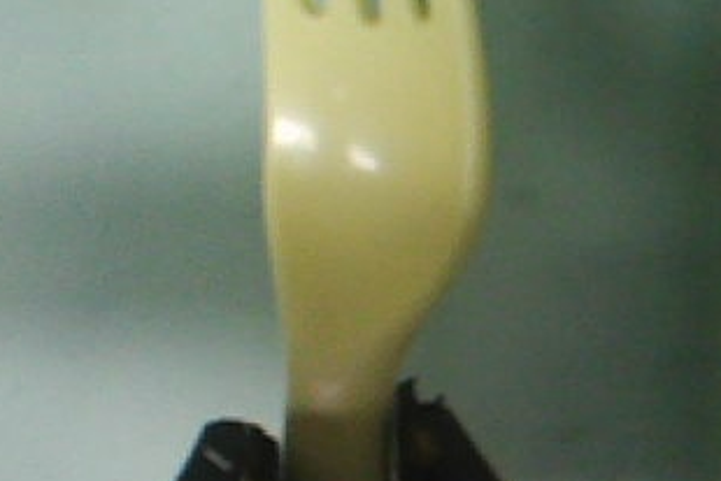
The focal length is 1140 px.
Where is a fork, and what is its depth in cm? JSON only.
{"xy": [377, 91], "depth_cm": 11.0}
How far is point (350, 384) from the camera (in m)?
0.107
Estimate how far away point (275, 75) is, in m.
0.113
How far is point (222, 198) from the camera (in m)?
0.152
